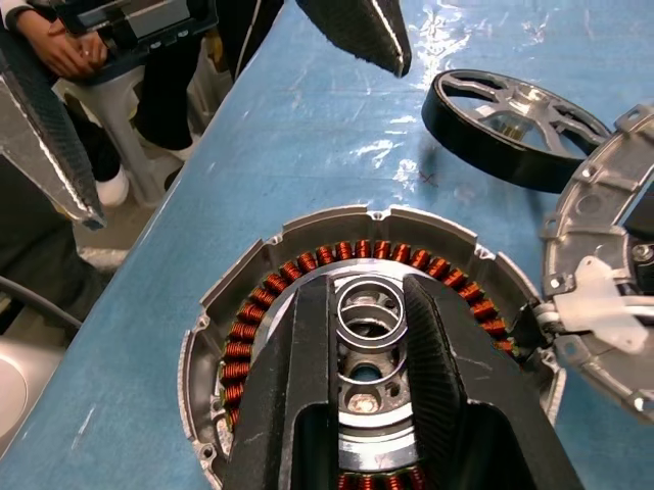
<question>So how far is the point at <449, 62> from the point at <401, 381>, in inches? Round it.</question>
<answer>9</answer>
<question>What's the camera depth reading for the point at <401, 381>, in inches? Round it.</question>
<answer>4</answer>
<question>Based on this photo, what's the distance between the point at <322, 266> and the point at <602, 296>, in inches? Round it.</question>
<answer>3</answer>
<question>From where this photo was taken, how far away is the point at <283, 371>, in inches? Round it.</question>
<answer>3</answer>
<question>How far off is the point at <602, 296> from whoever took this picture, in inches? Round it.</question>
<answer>4</answer>
